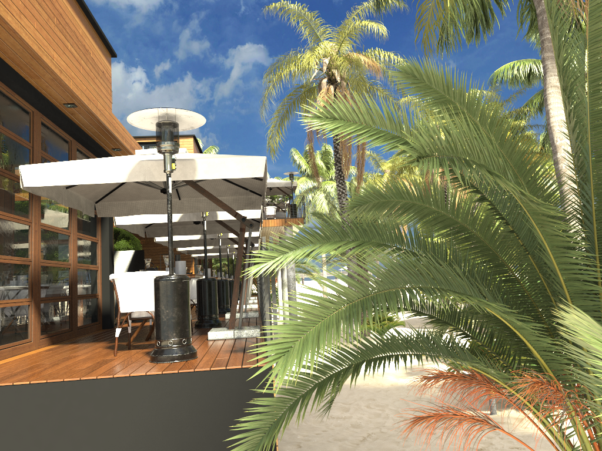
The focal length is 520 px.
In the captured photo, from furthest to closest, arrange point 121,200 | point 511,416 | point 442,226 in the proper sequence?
point 511,416 → point 121,200 → point 442,226

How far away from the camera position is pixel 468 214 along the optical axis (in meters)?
4.60

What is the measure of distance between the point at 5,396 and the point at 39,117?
149 inches

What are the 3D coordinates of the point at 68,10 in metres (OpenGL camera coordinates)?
(-3.21, 2.84, -7.20)

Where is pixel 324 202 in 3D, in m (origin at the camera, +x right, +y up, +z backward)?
(2.28, 1.21, -49.81)

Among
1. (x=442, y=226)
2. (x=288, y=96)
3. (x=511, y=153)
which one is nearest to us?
(x=511, y=153)

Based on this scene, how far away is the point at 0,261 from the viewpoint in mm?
5259

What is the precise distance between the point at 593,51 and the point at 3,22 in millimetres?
4560

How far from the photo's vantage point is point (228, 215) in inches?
336

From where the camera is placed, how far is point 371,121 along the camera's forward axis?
374 cm

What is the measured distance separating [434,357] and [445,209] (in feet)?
5.63

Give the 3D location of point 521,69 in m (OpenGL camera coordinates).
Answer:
(10.95, 7.29, -25.91)

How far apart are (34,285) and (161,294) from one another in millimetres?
2472

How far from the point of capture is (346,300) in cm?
283

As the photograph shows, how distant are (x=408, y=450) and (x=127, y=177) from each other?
17.0 feet

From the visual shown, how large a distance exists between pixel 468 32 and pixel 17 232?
14845 mm

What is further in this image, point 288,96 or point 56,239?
point 288,96

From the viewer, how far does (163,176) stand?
5145mm

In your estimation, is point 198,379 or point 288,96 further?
point 288,96

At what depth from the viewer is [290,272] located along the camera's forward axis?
75.0 ft

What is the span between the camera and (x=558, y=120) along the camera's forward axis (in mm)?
10488

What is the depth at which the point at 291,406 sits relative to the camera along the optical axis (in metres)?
3.26

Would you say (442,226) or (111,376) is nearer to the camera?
(111,376)
